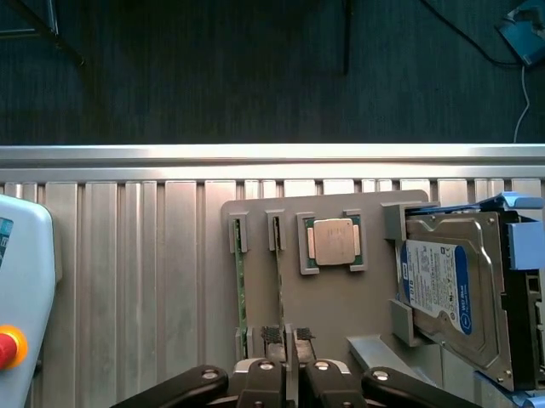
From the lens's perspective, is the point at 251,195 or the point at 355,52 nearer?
the point at 251,195

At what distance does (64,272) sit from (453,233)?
0.347 m

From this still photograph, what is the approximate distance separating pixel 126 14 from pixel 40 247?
1.213 meters

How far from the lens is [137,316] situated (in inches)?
12.95

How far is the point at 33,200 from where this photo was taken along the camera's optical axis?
13.00 inches

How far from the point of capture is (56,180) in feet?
1.089

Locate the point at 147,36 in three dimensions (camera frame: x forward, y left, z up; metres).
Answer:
(1.195, 0.446, 0.619)

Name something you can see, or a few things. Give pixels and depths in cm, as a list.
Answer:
- flat grey holder (341,309): 32.9 cm
- square metal-lidded processor (333,241): 31.8 cm
- ram (279,288): 31.5 cm
- boxy hard drive (443,288): 24.4 cm

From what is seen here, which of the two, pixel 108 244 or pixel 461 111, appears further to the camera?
pixel 461 111

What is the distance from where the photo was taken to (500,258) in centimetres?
18.6

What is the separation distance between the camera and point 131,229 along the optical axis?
1.095ft

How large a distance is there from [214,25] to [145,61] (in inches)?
11.06

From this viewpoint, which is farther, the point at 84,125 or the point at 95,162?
the point at 84,125

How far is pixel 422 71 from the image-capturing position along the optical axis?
4.096ft

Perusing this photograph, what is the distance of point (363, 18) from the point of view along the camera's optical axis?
125.0cm

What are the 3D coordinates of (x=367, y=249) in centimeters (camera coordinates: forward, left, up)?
(33.3, -9.5, -4.1)

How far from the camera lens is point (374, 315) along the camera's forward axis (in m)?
0.330

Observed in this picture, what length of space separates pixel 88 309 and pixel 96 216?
93mm
